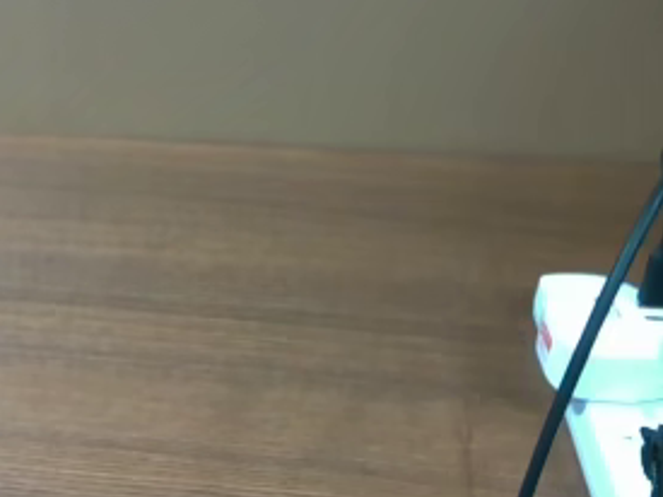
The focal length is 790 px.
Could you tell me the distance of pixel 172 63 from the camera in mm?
605

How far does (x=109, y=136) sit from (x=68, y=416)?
1.082ft

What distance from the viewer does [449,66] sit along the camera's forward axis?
607mm

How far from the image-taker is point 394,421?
0.37m

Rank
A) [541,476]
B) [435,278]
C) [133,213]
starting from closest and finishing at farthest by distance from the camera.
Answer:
1. [541,476]
2. [435,278]
3. [133,213]

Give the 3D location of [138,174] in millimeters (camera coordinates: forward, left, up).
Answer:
(578, 146, 55)

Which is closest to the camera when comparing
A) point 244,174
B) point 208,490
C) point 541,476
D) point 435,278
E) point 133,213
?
point 208,490

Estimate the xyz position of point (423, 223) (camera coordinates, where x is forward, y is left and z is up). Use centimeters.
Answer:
(54.1, -6.1, 1.8)

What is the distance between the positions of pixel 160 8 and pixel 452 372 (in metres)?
0.36

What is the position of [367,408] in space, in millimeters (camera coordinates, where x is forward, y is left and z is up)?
(381, -16, -75)

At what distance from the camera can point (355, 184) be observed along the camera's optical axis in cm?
58.6

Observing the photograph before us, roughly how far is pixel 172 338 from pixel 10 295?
0.10m

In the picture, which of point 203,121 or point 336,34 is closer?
point 336,34

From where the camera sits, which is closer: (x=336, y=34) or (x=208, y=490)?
(x=208, y=490)

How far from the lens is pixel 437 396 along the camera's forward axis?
1.285 feet

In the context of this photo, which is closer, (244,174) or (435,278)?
(435,278)

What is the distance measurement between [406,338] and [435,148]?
0.25 m

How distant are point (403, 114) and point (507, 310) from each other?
0.737 ft

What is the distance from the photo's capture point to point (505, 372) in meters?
0.41

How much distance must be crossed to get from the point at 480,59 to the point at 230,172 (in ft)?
0.70

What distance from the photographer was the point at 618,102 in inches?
24.50

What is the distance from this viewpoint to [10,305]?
0.43 meters

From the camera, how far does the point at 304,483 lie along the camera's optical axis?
1.113ft
